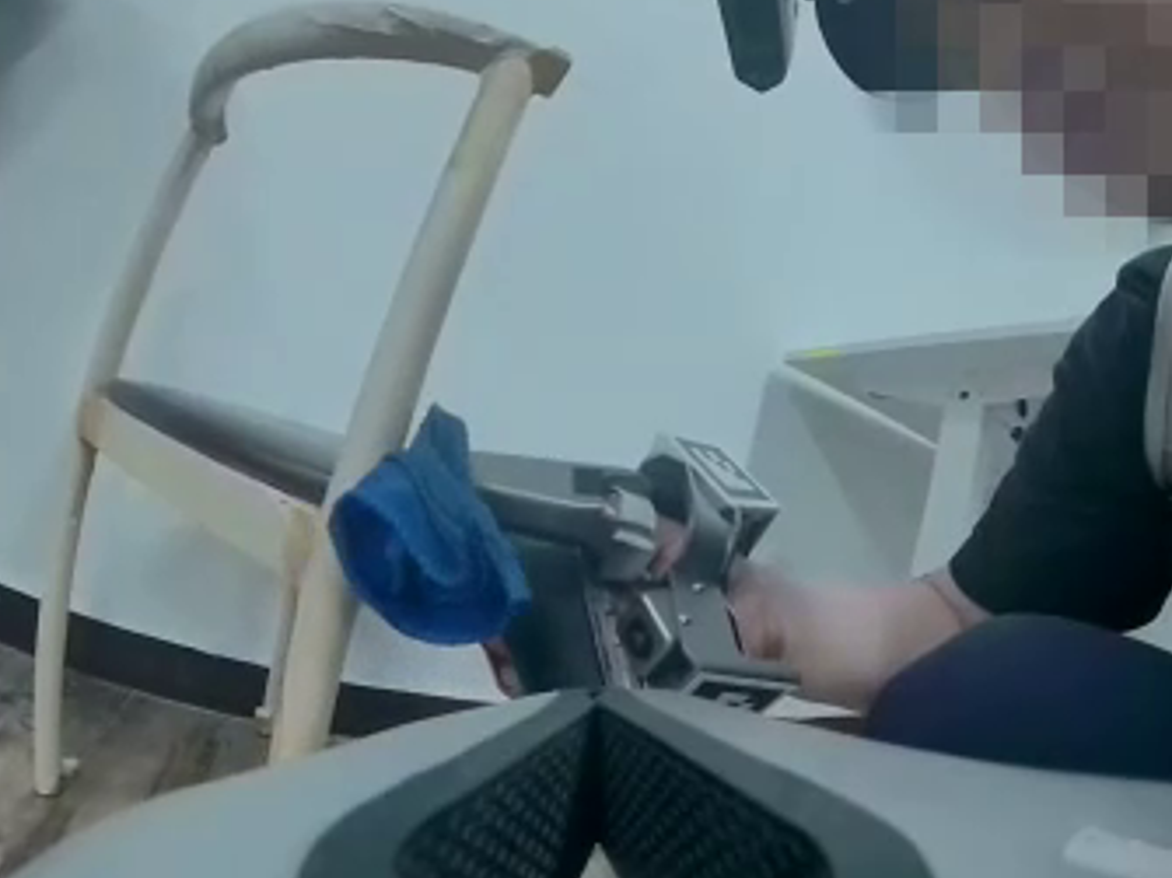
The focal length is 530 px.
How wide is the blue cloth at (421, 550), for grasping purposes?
6.5 centimeters.

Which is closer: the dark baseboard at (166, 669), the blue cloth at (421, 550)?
The blue cloth.

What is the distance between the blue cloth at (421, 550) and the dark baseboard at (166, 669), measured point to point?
68.5 centimeters.

